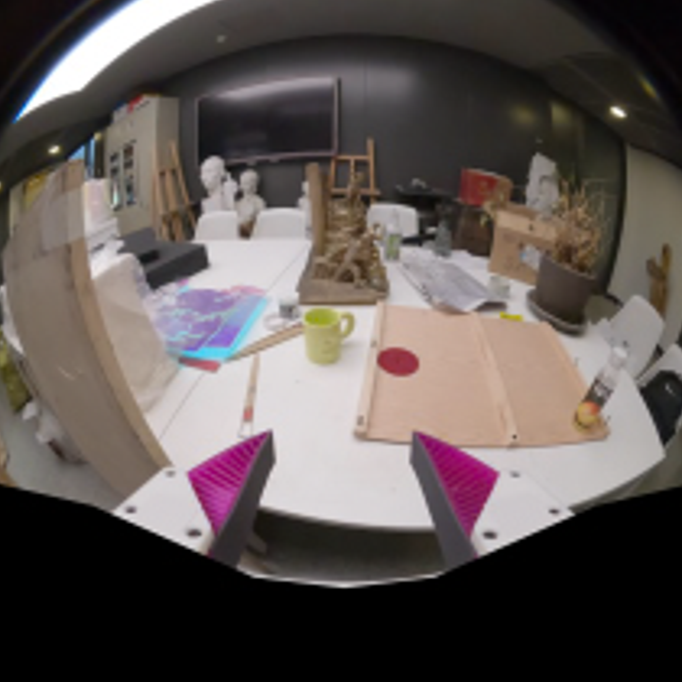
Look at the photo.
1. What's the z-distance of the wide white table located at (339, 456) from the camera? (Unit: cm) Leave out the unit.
41.7
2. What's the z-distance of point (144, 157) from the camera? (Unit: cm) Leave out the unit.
189.2
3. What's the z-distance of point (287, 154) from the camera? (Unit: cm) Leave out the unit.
220.0
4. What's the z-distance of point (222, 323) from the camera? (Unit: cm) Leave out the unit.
65.6
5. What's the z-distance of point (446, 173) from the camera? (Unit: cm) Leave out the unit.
220.3
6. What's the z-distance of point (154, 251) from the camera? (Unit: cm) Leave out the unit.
92.3
